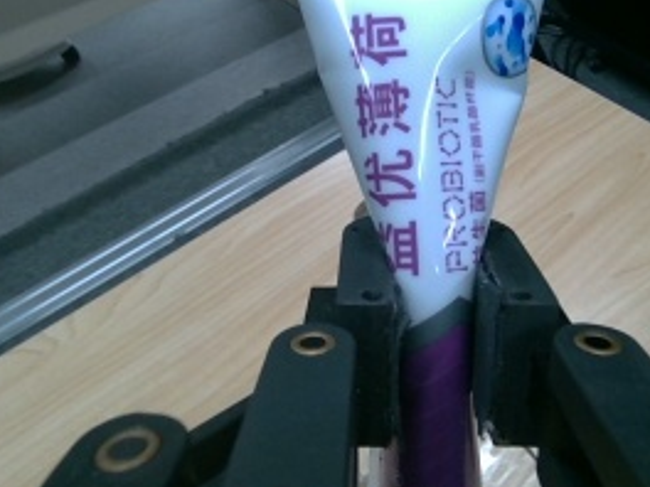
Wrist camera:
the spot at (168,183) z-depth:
1351 mm.
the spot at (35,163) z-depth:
1448 mm.
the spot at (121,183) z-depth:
1368 mm.
